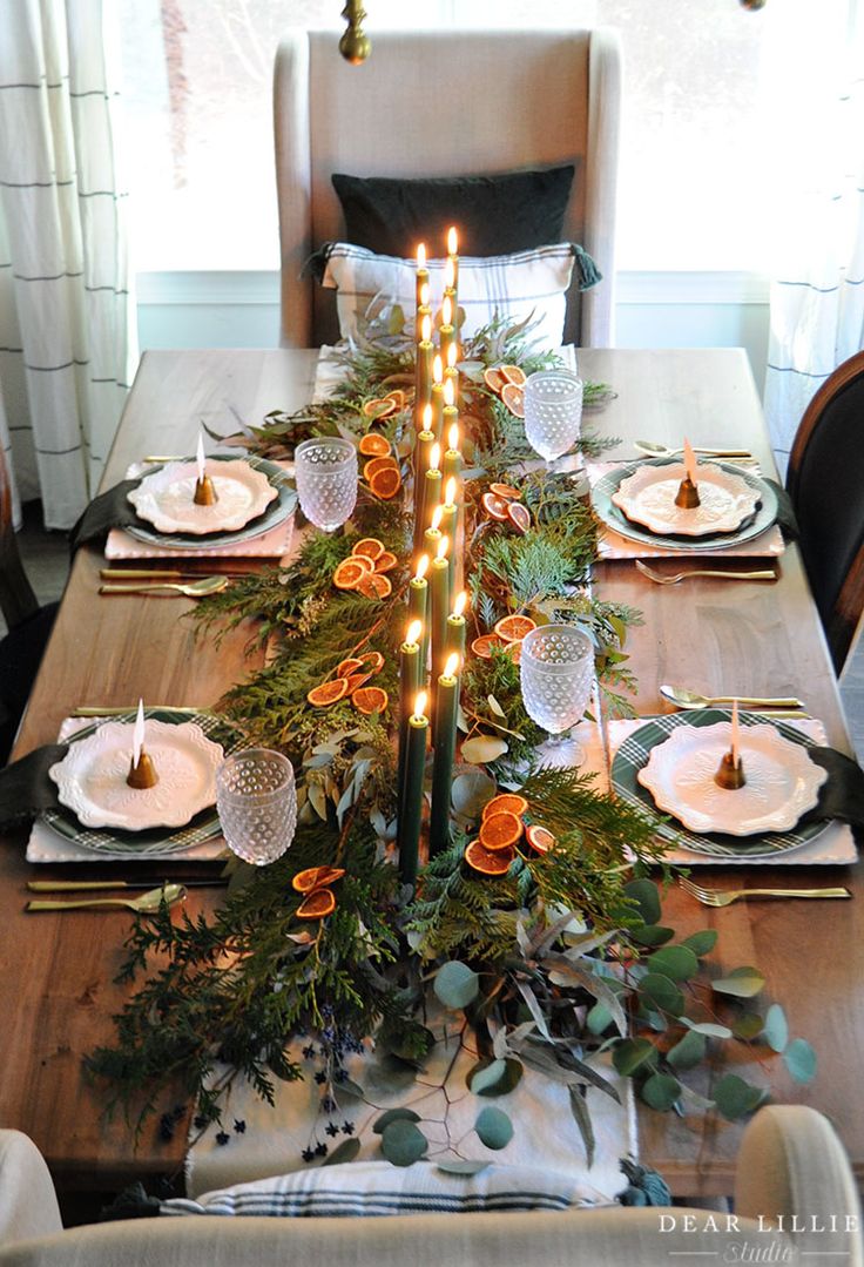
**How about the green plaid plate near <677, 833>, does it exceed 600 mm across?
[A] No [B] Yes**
A

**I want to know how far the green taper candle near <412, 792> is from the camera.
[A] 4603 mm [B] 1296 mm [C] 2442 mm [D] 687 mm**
C

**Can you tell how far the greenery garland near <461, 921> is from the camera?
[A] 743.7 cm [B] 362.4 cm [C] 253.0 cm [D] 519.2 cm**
C

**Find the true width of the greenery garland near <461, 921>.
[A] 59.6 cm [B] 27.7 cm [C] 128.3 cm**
A

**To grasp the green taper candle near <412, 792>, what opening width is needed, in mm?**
20 mm.

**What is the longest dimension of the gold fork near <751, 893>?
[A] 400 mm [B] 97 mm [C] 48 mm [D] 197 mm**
D

